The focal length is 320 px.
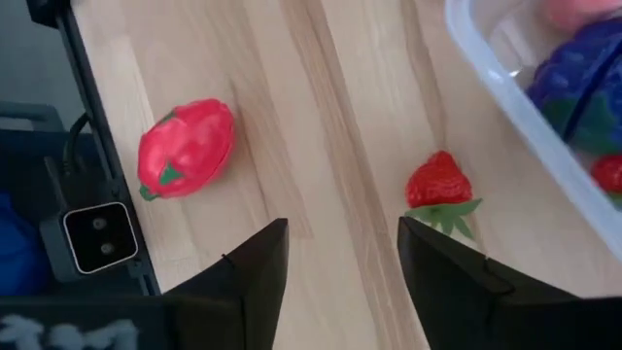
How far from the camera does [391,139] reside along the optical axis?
0.18 metres

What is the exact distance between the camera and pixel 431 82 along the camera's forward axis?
0.17m

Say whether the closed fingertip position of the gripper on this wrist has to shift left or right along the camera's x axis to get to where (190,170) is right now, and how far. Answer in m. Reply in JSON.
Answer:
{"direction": "left", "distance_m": 0.079}

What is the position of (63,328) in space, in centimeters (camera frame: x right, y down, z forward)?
(-2.8, 1.7, 3.5)

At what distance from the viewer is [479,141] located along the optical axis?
0.538 ft

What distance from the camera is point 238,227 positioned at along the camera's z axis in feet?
0.71

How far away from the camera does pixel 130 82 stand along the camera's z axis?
22.9 cm

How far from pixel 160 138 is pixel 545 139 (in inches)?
6.97

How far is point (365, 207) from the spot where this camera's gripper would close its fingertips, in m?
0.08

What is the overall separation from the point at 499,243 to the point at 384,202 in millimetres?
64

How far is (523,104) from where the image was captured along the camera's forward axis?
0.11 m

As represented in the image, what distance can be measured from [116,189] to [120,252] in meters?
0.05

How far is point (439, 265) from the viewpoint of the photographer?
0.250 feet

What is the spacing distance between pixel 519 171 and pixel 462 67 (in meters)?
0.06

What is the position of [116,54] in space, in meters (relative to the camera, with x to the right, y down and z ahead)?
(-0.146, -0.090, 0.231)

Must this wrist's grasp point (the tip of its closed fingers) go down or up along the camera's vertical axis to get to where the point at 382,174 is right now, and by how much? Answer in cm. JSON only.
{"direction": "up", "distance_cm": 2.0}

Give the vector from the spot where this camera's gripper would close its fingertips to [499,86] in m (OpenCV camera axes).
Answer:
(0.057, -0.051, 0.004)

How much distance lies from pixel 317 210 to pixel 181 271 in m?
0.12

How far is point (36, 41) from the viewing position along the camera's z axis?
0.25 meters

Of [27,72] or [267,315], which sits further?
[27,72]

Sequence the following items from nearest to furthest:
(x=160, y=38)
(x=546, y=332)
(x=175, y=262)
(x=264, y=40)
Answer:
(x=546, y=332)
(x=264, y=40)
(x=160, y=38)
(x=175, y=262)

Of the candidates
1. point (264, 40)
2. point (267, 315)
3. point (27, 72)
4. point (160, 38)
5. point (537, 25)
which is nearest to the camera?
point (267, 315)

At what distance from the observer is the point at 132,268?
250 mm

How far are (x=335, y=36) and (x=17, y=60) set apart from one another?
275mm

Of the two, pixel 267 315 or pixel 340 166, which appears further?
pixel 340 166

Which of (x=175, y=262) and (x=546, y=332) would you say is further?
(x=175, y=262)

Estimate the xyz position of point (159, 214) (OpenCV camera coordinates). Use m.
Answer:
(-0.115, 0.028, 0.236)
